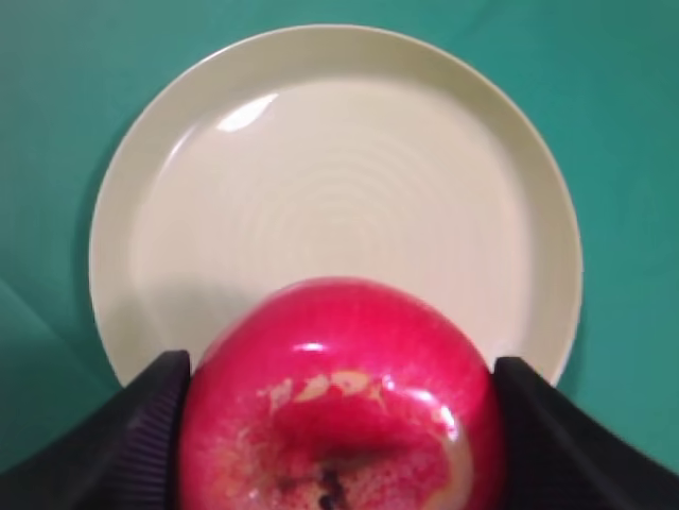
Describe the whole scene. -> A shiny red, apple-like object is held between two dark gripper fingers at the bottom of the view. Beyond it, a round cream plate with nothing visible on it rests on a green surface.
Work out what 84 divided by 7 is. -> 84 divided by 7 is 12.
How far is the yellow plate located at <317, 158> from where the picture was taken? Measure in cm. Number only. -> 21.7
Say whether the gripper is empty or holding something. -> The gripper is holding something between its fingers.
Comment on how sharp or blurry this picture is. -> The picture is rather soft and slightly blurry, with little fine detail.
